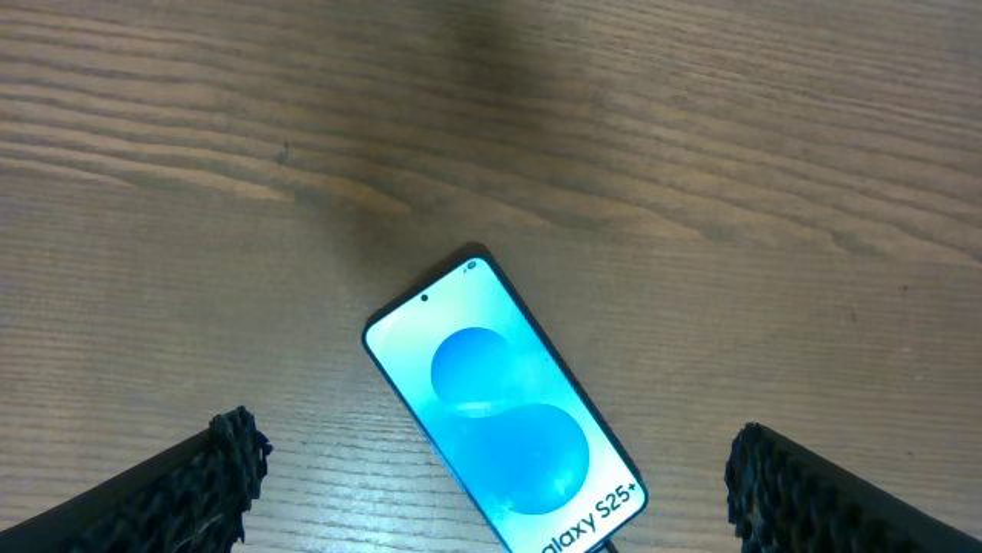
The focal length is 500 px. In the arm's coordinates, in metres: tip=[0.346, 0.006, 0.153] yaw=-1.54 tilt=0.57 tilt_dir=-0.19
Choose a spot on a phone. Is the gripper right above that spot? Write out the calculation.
Phone: pixel (465, 355)
Where the gripper would land: (450, 375)
Offset right in the image ≈ 0.007 m
Offset up in the image ≈ 0.010 m
Image right, in the arm's axes = (cos(yaw), sin(yaw)) = (cos(-1.54), sin(-1.54)) = (0.031, -1.000)
Image up, in the arm's axes = (-sin(yaw), cos(yaw)) = (1.000, 0.031)
Move = offset right × image right + offset up × image up = 0.007 × (0.031, -1.000) + 0.010 × (1.000, 0.031) = (0.010, -0.007) m
New position = tip + move = (0.346, 0.006) + (0.010, -0.007) = (0.356, -0.001) m
Distance to move = √(0.010² + (-0.007)²) = 0.012 m
Lined up (within 0.02 m)? 0.012 < 0.02, so yes
